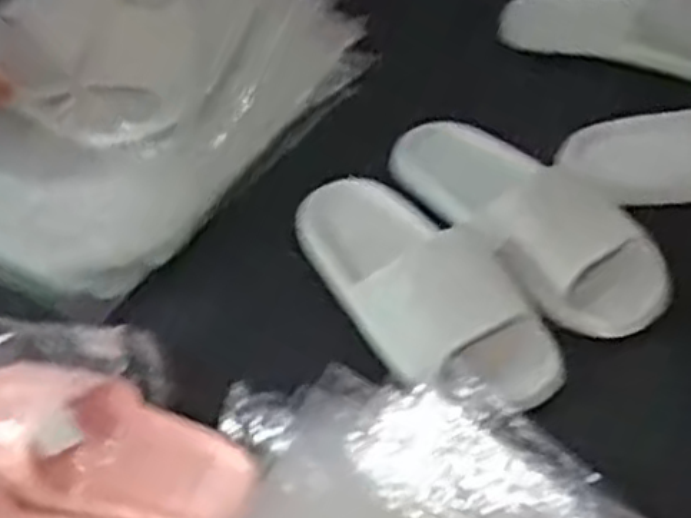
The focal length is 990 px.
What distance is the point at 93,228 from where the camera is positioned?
907 millimetres

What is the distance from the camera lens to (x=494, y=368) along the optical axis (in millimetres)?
738

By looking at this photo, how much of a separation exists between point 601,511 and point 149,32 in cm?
66.8

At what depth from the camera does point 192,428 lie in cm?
70.2

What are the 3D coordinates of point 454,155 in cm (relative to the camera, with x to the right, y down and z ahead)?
(9.4, -8.9, 87.2)

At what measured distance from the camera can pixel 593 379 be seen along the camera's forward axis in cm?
79.8

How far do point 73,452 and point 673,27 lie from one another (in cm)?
75.8

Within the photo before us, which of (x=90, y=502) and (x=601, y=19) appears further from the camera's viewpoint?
(x=601, y=19)

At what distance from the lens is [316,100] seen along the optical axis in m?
1.043

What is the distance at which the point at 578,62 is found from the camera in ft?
3.340

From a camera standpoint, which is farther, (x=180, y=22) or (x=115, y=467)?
(x=180, y=22)

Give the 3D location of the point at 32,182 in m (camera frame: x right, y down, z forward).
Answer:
(-0.280, -0.068, 0.892)

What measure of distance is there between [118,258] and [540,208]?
0.390 metres

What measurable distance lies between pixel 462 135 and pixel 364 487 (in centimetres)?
40.6

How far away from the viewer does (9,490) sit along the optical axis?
26.39 inches

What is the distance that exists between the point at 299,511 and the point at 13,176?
17.85 inches

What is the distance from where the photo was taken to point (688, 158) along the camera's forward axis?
88.9cm

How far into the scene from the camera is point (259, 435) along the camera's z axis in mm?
641

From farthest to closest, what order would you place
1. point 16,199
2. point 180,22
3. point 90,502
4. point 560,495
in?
1. point 180,22
2. point 16,199
3. point 90,502
4. point 560,495

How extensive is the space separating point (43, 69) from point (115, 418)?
0.466 meters

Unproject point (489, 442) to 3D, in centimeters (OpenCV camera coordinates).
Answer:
(9.1, 11.6, 62.1)

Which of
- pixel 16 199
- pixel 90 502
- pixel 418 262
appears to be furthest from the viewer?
pixel 16 199

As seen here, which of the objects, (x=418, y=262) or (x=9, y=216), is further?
(x=9, y=216)
